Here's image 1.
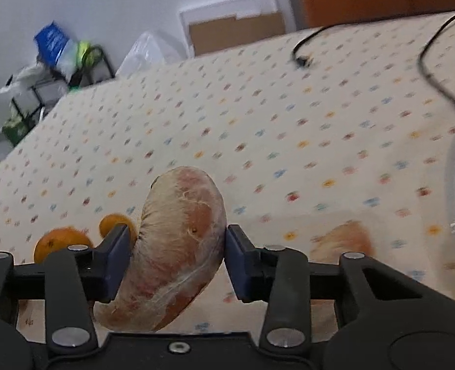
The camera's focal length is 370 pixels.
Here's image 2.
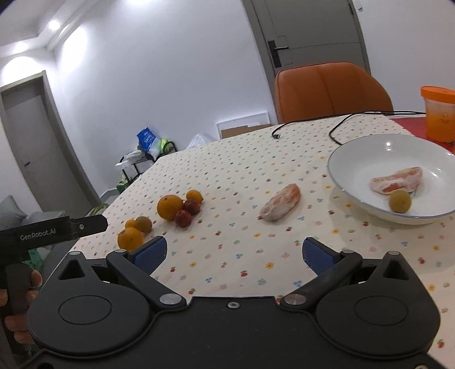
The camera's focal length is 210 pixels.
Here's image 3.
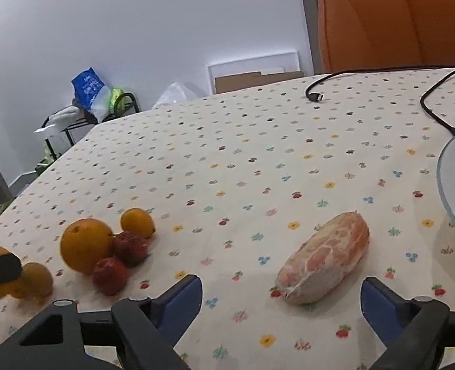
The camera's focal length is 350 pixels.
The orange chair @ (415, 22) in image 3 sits 54.7 centimeters from the camera.
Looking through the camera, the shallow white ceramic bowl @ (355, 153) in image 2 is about 27.7 centimeters away.
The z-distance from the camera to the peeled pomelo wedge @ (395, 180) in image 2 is 20.2 centimeters.
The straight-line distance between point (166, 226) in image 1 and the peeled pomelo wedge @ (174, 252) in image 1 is 1.1 centimeters.
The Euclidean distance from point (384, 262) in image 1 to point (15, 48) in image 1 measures 224.4 centimeters.
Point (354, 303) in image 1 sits 7.5 centimeters from the camera.
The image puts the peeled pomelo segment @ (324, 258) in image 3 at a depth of 16.6 centimeters.
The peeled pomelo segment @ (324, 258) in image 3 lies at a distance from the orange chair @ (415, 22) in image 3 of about 60.3 centimeters.
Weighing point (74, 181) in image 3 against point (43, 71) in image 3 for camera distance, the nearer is point (74, 181) in image 3.
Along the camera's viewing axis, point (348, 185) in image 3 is 24.2 centimeters out.
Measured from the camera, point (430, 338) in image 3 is 6.3 centimeters away.
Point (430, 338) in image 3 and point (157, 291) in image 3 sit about 17.2 centimeters from each other.
